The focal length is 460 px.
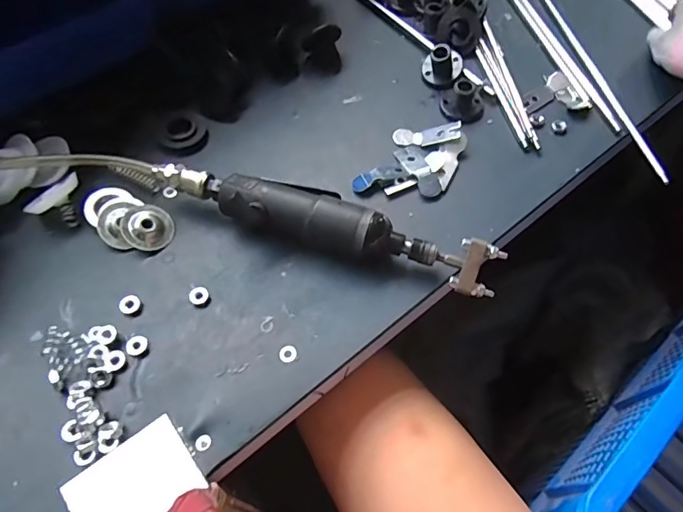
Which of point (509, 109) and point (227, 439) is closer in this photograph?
point (227, 439)

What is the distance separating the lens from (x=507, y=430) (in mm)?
670

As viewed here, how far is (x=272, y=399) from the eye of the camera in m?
0.33

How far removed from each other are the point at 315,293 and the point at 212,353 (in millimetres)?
89

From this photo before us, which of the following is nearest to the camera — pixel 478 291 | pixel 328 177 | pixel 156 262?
pixel 478 291

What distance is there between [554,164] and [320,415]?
1.028 ft

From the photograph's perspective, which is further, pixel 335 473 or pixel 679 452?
pixel 679 452

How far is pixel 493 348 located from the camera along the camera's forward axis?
27.73 inches

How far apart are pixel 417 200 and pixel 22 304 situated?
0.33m

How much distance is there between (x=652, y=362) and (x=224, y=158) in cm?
60.4

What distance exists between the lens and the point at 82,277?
1.273 ft

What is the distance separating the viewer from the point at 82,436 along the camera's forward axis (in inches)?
12.27

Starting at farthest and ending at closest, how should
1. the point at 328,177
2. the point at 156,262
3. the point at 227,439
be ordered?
the point at 328,177, the point at 156,262, the point at 227,439

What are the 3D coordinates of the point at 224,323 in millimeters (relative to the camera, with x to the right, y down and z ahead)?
(-89, 53, 360)

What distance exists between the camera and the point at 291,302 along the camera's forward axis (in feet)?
1.20

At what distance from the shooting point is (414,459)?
0.36 meters

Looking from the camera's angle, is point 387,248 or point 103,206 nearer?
point 387,248

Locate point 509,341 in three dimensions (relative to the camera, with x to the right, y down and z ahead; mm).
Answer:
(266, 136, 699)

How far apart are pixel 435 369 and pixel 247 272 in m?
0.43

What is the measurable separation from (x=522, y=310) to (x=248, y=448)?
1.663 feet

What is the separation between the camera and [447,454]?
35.9cm

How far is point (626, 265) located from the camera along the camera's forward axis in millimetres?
673

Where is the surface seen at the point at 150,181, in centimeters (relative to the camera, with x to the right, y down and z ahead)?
(-16.3, -6.2, 42.2)
